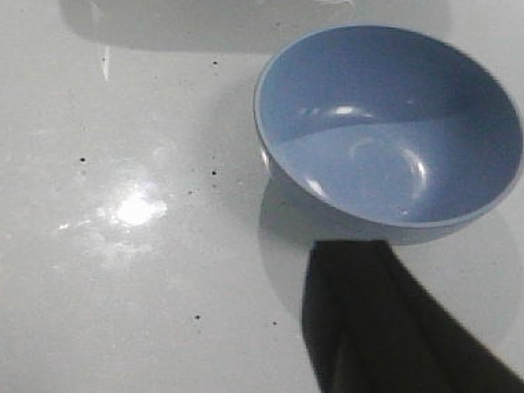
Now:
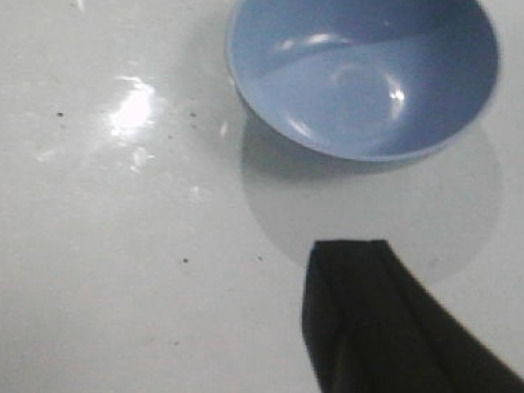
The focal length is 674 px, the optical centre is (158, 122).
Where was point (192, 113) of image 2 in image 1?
[213, 172]
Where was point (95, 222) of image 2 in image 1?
[108, 270]
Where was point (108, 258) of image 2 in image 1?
[118, 307]
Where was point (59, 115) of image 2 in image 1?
[81, 161]
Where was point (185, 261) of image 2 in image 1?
[197, 318]
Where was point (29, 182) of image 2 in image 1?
[44, 224]
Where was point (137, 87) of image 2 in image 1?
[160, 142]
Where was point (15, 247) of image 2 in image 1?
[24, 288]
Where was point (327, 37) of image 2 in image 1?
[351, 110]
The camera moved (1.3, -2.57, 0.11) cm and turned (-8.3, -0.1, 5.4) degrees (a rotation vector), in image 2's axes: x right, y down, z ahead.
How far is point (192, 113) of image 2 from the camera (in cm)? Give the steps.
In image 1: (213, 172)
Lens distortion: small
Corrected for the turn = (213, 172) rotated by (8.3, 0.1, -5.4) degrees = (214, 69)
Shift in y = 69 − 113 = -44 px
Pixels from centre = 69 − 122 = -53 px
Depth = (focal length × move down − pixels from centre × move ahead) / shift = (674 × (-2.57) − (-53) × 0.11) / (-44) = (-1732.18 − (-5.83)) / (-44) = -1726.35 / (-44) = 39.2 cm
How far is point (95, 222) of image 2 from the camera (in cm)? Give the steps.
In image 1: (108, 270)
Lens distortion: small
Corrected for the turn = (108, 270) rotated by (8.3, 0.1, -5.4) degrees = (120, 174)
Shift in y = 174 − 222 = -48 px
Pixels from centre = 174 − 122 = 52 px
Depth = (focal length × move down − pixels from centre × move ahead) / shift = (674 × (-2.57) − 52 × 0.11) / (-48) = (-1732.18 − 5.72) / (-48) = -1737.9 / (-48) = 36.2 cm
